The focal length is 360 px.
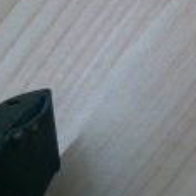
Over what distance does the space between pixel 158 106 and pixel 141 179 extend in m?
0.024

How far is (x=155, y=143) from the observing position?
0.107 meters

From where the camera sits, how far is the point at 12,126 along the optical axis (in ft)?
0.259

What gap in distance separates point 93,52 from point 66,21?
0.017 metres

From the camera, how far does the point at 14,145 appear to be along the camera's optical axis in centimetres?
7.7

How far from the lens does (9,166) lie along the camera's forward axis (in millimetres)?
74

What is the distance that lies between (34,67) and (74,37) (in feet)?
0.055

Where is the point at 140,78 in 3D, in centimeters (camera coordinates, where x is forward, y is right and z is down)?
(11.8, 1.4, -0.6)

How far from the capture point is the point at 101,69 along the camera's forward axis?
0.398ft

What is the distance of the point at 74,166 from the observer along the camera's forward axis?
0.355ft

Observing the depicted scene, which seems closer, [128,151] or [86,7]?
[128,151]

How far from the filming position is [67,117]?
0.380 ft

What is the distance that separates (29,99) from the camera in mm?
93

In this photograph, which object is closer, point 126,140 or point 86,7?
point 126,140

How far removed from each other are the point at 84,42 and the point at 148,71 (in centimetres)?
2.4

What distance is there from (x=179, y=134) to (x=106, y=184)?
26 millimetres

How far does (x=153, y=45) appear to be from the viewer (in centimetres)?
12.2

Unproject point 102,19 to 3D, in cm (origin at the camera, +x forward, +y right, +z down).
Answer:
(13.0, 0.2, -2.7)

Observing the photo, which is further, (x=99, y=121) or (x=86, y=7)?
(x=86, y=7)

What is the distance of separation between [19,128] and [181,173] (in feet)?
0.157

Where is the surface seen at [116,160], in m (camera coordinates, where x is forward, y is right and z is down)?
(0.107, 0.006, 0.018)
